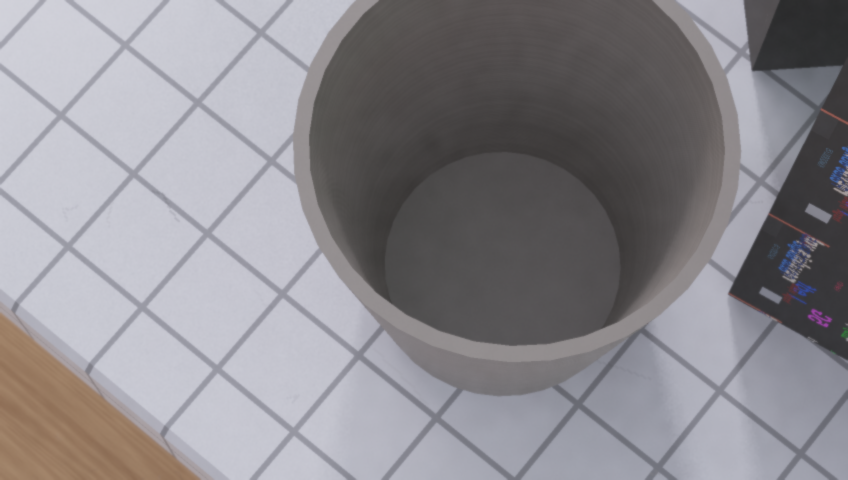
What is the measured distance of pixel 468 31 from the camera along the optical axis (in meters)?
0.44

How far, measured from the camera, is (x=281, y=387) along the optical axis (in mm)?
483

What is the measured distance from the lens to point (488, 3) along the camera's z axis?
43.5cm

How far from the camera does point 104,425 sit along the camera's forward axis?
134.5 cm

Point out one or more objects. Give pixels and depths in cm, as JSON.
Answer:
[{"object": "cup", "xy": [515, 176], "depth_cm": 49.2}]

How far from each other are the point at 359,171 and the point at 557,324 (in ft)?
0.20

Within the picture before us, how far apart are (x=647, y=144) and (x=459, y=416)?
0.07 meters

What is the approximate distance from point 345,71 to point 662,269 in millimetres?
74

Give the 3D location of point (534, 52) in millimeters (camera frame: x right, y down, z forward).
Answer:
(23, -39, 452)

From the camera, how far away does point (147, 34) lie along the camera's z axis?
0.51m

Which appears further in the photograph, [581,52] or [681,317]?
[681,317]

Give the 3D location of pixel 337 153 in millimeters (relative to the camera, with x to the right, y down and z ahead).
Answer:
(-17, -17, 432)

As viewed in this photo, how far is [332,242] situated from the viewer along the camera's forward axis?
40.2 cm

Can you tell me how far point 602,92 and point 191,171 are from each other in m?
0.10

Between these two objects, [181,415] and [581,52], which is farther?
[181,415]

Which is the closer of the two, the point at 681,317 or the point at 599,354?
the point at 599,354

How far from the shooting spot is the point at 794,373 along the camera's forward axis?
0.48 m

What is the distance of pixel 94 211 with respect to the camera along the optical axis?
0.49 m
